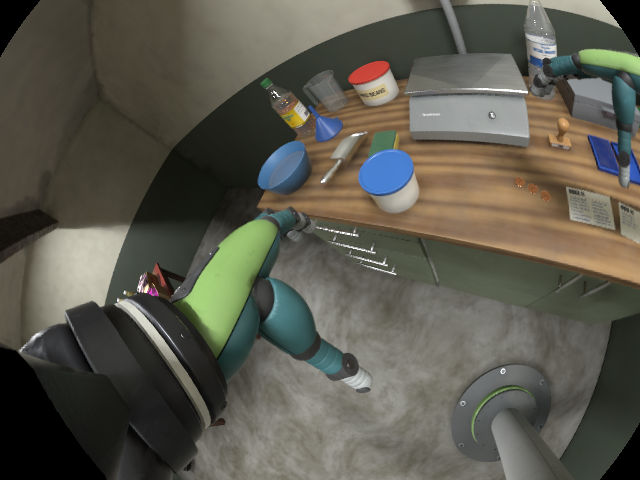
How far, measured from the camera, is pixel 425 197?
0.428 meters

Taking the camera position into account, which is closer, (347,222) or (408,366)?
(347,222)

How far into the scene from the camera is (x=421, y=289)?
1130 mm

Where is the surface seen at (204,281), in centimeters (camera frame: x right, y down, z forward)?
(-4.7, 1.7, 8.1)

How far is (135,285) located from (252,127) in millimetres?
2701

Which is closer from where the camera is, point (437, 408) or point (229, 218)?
point (437, 408)

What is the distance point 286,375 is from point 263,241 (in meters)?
1.581

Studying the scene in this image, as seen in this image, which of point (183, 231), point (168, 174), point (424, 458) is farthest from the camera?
point (183, 231)

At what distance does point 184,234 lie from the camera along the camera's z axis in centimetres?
280.3

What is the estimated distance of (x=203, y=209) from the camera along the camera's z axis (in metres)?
2.963

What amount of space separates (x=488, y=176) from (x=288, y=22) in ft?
2.815

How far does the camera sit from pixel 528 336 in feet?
2.213

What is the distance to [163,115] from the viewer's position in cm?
156.2

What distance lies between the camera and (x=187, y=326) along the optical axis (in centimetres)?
6.0

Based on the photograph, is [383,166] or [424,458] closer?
[383,166]

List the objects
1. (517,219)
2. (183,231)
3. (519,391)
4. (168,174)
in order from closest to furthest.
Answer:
1. (517,219)
2. (519,391)
3. (168,174)
4. (183,231)

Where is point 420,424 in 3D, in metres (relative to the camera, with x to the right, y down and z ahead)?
(0.523, 0.960, 0.788)

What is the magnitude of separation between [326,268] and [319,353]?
144.8 centimetres

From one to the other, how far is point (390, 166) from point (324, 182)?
8.38 inches

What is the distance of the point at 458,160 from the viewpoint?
1.348 feet

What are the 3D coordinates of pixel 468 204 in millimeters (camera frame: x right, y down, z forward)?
(292, -70, 366)

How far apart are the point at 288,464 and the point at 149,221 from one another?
3103 mm

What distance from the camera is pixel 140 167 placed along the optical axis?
2127 mm
